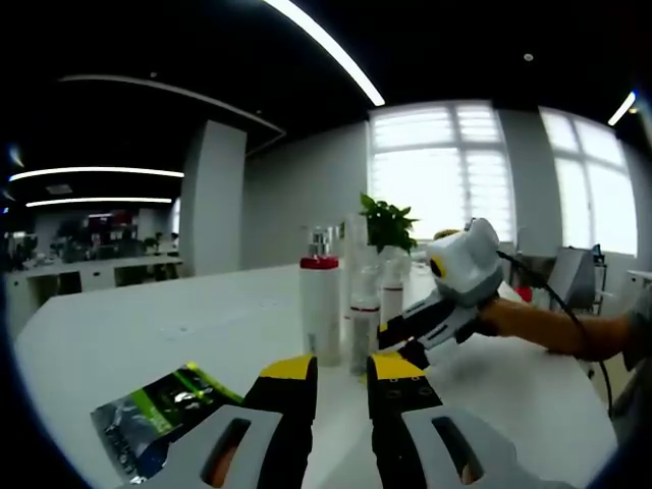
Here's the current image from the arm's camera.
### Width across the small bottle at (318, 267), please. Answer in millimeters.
About 43 mm.

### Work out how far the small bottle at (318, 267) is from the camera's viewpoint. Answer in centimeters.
About 23 cm.

